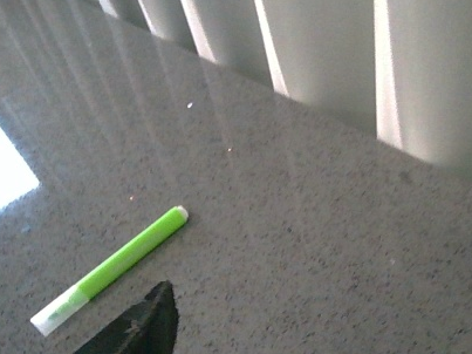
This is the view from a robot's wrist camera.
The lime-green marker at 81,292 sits 288 mm from the gripper's fingertips.
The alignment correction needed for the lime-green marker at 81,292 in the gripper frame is 163 mm left and 160 mm down.
